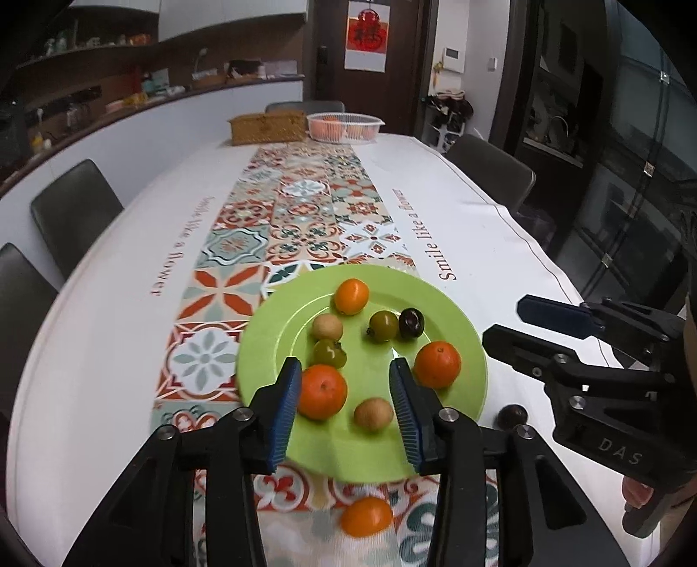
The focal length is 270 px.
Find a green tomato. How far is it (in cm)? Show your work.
Location: (327, 351)
Edges: (312, 349), (346, 356)
Apparent span = √((346 − 312)² + (356 − 349)²) = 35 px
Real span ≈ 2.8 cm
Depth = focal length × real span ÷ apparent span = 270 × 2.8 ÷ 35 = 21.6 cm
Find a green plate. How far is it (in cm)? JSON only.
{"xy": [332, 447], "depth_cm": 16.9}
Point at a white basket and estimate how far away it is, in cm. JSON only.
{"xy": [327, 127], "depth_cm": 71.8}
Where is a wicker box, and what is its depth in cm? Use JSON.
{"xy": [279, 124], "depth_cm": 72.9}
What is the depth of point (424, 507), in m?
0.147
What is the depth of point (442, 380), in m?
0.198
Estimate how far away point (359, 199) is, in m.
0.464
